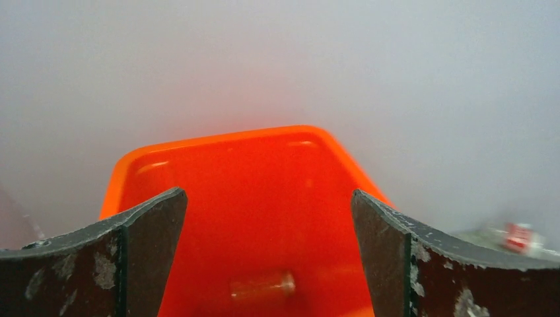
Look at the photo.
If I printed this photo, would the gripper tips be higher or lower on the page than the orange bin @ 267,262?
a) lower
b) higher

b)

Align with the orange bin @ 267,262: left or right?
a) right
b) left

b)

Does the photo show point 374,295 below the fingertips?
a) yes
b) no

a)

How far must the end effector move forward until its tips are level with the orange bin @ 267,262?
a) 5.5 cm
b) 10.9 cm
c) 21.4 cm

b)

